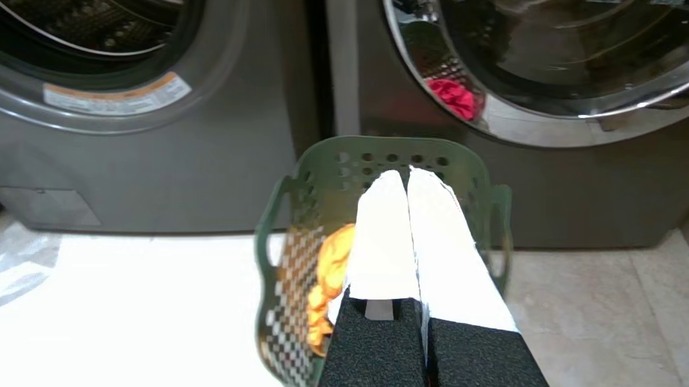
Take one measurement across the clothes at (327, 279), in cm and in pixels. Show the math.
Actual span ≈ 20.3 cm
Opposite edges: (312, 347), (340, 228)
Span in pixels = sqrt((340 - 312)^2 + (347 - 228)^2) = 122 px
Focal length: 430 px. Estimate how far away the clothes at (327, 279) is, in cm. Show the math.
Depth = focal length * actual span / span in pixels = 430 * 20.3 / 122 = 71.5 cm
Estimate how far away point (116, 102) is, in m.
0.697
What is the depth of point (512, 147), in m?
0.679
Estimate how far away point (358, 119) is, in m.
0.687
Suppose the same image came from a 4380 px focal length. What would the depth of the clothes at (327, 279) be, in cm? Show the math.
Depth = focal length * actual span / span in pixels = 4380 * 20.3 / 122 = 728.8 cm
